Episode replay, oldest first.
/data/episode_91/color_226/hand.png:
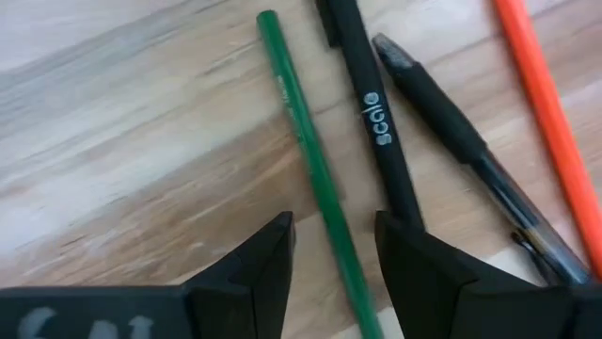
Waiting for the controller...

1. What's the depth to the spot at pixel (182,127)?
Approx. 107 millimetres.
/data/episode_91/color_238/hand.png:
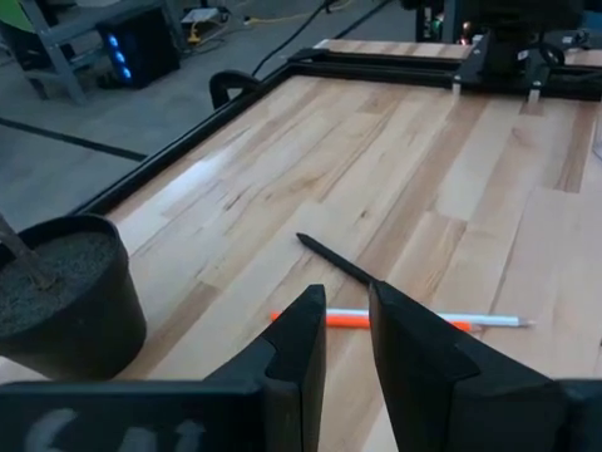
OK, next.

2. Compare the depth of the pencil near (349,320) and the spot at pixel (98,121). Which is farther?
The spot at pixel (98,121).
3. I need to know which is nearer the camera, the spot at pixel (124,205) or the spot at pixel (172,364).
The spot at pixel (172,364).
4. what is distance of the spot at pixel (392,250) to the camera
Approx. 391 millimetres.
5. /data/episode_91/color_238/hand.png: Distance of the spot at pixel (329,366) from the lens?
Approx. 310 millimetres.
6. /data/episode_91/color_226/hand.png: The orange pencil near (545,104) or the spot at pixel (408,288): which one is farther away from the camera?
The orange pencil near (545,104).
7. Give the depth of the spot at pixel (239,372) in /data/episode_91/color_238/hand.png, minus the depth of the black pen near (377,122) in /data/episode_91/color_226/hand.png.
-44 millimetres.
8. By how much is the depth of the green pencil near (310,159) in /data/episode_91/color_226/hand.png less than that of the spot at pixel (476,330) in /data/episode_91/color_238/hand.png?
204 millimetres.
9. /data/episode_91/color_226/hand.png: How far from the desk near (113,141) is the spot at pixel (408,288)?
Approx. 106 millimetres.
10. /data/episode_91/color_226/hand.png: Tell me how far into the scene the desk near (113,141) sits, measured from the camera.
Approx. 105 millimetres.
